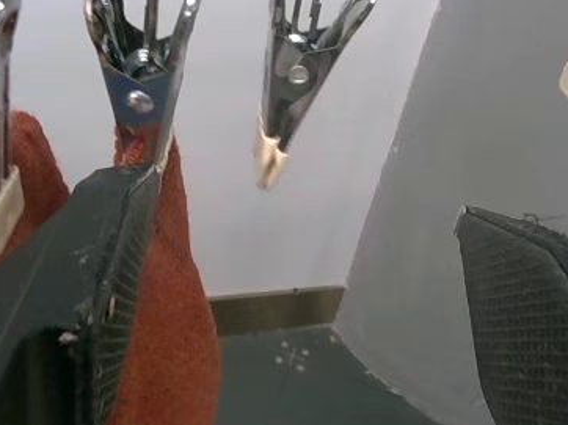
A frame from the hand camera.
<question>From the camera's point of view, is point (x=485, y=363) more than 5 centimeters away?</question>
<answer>Yes</answer>
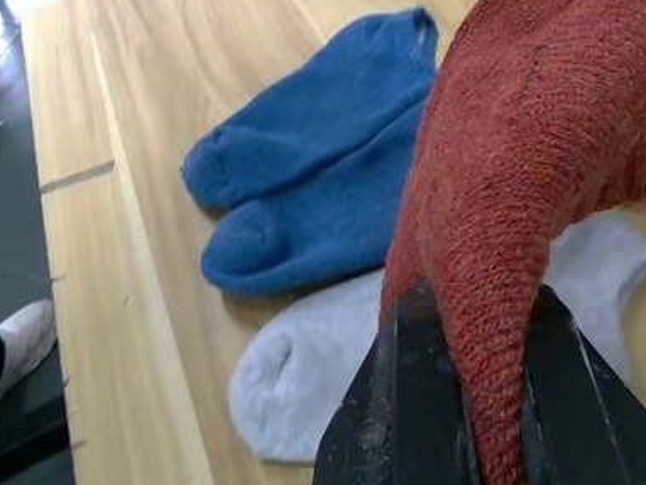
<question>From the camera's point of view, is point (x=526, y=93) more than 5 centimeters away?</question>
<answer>Yes</answer>
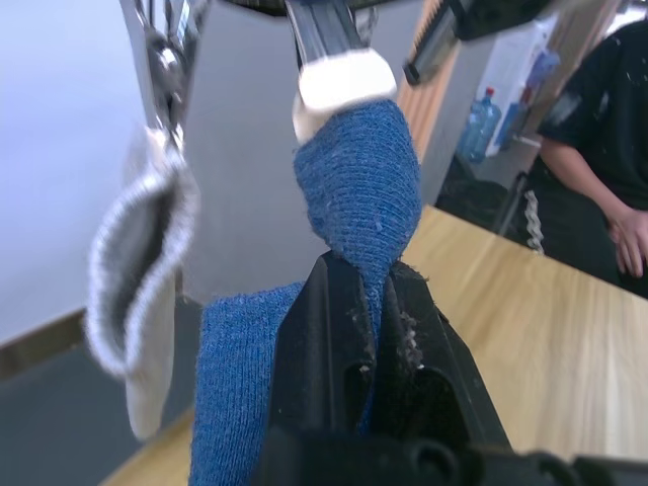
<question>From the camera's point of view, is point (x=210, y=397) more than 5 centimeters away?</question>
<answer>Yes</answer>
